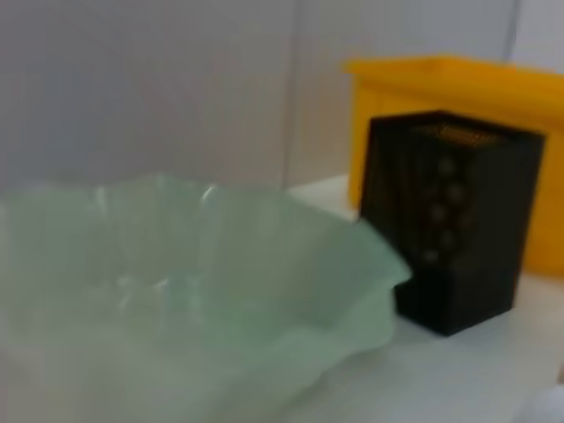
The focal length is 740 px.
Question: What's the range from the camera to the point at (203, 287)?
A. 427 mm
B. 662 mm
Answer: A. 427 mm

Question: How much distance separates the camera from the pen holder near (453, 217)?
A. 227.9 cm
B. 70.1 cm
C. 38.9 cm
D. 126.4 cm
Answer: C. 38.9 cm

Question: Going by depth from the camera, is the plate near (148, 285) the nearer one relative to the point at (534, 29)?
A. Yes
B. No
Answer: A. Yes

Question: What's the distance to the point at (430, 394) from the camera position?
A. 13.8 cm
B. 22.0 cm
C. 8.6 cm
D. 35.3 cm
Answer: D. 35.3 cm

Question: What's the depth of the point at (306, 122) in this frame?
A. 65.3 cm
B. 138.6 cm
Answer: A. 65.3 cm

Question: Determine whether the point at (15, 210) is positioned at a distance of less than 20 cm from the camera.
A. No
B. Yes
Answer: A. No

